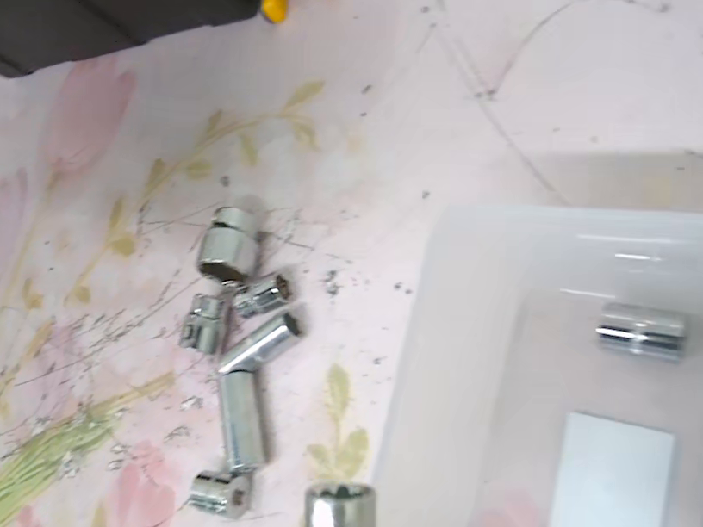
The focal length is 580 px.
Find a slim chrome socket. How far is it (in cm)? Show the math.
Position in the image: (273, 337)
Edge pixels: (223, 372), (297, 319)
Size in the image = √((297 - 223)² + (372 - 319)²) = 91 px
Real size ≈ 4.9 cm
Distance from the camera = focal length × real size / size in the image = 580 × 4.9 / 91 = 31.2 cm
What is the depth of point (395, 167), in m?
0.291
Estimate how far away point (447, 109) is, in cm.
28.1
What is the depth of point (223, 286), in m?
0.344
